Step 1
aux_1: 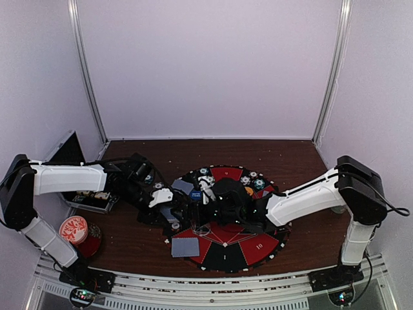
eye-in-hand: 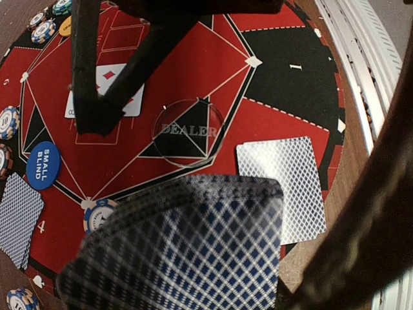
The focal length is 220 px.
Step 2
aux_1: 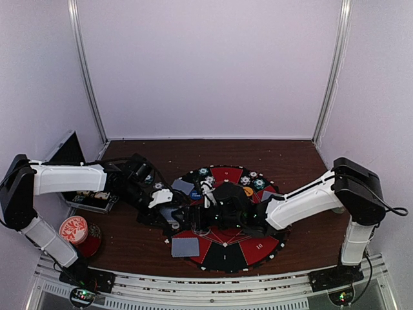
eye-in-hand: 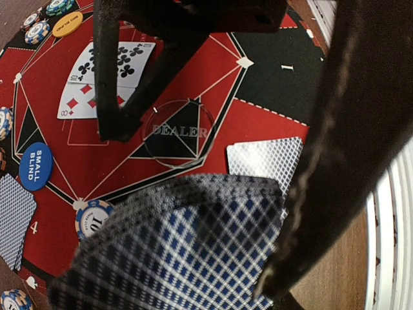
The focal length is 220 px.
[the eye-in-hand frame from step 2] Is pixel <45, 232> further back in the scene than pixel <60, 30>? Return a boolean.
false
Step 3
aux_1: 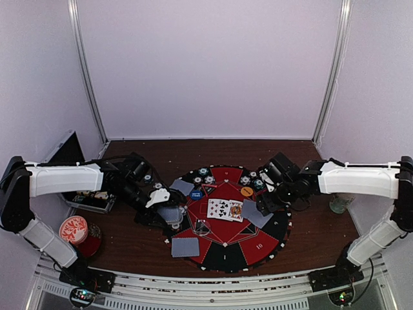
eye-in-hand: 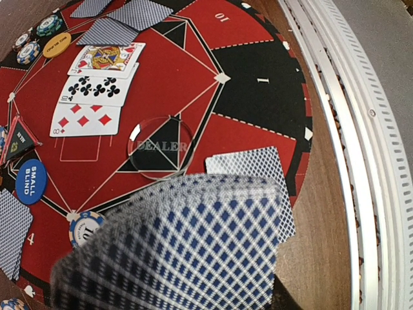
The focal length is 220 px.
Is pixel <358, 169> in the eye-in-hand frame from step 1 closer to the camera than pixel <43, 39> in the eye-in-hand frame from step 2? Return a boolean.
true
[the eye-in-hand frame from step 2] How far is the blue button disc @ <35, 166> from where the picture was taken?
approximately 16.4 cm
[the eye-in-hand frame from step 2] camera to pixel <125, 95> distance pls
approximately 18.4 cm
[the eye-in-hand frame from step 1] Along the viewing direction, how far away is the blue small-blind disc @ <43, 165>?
approximately 16.8 cm
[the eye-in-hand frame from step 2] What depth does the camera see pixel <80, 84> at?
approximately 18.6 cm
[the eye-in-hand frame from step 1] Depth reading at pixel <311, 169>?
approximately 17.1 cm
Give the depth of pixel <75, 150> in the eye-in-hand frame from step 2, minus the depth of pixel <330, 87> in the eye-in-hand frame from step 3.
-5.8 cm
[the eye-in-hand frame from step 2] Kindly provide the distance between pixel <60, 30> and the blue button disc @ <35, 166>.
approximately 18.7 cm
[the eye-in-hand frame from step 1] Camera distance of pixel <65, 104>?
approximately 18.7 cm
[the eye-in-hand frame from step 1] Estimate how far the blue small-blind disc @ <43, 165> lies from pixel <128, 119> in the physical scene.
approximately 9.9 cm
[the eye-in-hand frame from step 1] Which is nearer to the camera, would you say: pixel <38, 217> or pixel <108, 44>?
pixel <38, 217>
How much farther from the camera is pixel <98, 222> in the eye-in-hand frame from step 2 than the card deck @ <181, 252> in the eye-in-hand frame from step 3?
9.8 cm
